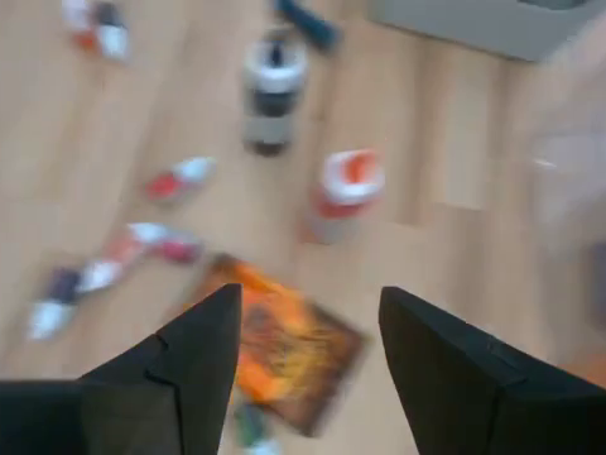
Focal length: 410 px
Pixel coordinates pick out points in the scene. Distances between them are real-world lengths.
(1) How far does point 193,63 sit from point 542,339? Round it.
Solution: Roughly 35 cm
(2) What is the depth value of point 314,106? Round it.
Solution: Roughly 34 cm
(3) From the camera's point of view, is point 258,252 more than 66 cm away? Yes or no?
Solution: No
(4) Pick the farther one: point 347,329 or point 193,63.
Solution: Point 193,63
(5) At what distance from the camera does point 407,278 appear? Round it.
Solution: Roughly 31 cm
(6) Tell me if point 542,339 is beyond 60 cm from the camera. Yes or no?
Solution: No
(7) Not the pixel distance, the real one: how far is point 407,278 from point 258,252? Round it.
Solution: Roughly 11 cm
